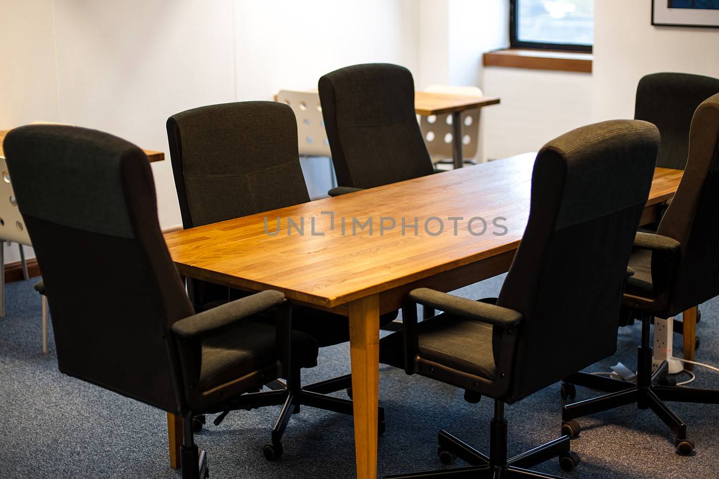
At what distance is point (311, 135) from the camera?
18.4 feet

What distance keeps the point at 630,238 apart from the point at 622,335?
1.70m

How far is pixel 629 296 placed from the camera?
303 centimetres

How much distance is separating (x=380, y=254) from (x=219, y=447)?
0.94 m

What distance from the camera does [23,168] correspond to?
2202 millimetres

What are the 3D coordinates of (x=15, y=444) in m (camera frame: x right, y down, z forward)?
(-1.15, 0.68, 3.17)

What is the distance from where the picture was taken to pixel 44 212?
223 centimetres

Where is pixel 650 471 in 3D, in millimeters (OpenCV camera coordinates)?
(896, 714, 2871)

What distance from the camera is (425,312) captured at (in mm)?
3744

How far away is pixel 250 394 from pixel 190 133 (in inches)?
35.1

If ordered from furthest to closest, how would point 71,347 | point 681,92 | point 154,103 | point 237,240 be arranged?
1. point 154,103
2. point 681,92
3. point 237,240
4. point 71,347

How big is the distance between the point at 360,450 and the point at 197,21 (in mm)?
3663

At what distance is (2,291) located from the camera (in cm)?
430

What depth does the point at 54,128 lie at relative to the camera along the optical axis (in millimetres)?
2108

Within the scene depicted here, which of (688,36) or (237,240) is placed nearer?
(237,240)

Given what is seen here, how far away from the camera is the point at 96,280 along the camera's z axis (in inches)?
87.6

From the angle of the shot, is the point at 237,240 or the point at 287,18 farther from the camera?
the point at 287,18

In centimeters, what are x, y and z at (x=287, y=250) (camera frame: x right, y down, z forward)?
(-21, 3, 274)

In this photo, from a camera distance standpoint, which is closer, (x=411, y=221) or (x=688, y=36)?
(x=411, y=221)

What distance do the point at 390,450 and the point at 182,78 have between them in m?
3.18

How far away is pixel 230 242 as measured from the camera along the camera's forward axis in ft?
9.28

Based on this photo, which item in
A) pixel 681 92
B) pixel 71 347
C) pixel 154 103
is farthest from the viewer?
pixel 154 103

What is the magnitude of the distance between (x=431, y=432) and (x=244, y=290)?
3.14 feet
